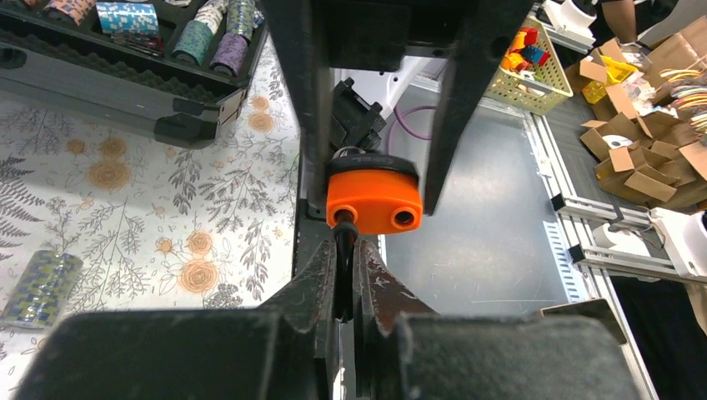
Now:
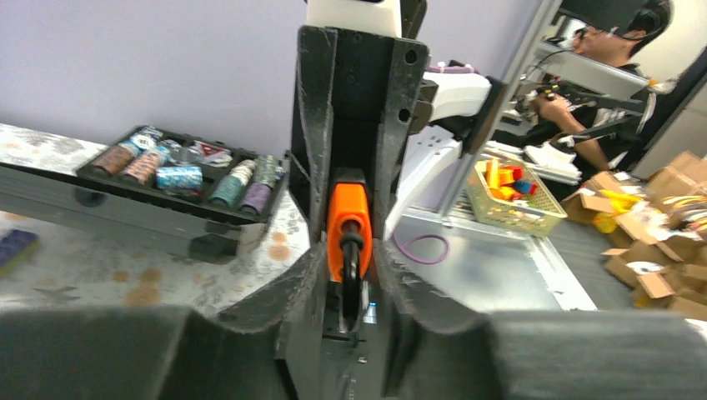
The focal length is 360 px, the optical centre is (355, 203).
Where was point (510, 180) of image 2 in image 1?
[521, 45]
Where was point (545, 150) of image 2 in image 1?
[565, 7]
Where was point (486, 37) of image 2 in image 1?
out of view
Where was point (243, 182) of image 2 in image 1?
[213, 30]
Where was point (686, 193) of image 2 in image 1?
[685, 67]
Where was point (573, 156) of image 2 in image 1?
[593, 18]
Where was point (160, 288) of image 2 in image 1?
[127, 162]
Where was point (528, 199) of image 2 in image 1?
[535, 70]
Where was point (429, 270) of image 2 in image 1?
[422, 146]
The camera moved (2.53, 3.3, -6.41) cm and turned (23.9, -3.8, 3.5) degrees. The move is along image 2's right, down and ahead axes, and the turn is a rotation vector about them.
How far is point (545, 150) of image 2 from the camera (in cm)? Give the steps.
Same point in image 1: (565, 7)
Lens distortion: small
Corrected for the turn = (565, 7) rotated by (-23.9, 3.8, -3.5) degrees = (562, 158)
Disparity in x = 562 - 545 = 17 px
Pixels from centre = 562 - 355 = 207 px
Depth = (focal length * move right - pixels from centre * move ahead) / disparity = (360 * 2.53 - 207 * (-6.41)) / 17 = (910.8 - (-1326.87)) / 17 = 2237.67 / 17 = 131.6 cm
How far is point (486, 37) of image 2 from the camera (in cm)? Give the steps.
Same point in image 1: out of view, so can't triangulate
Estimated depth: about 67.6 cm
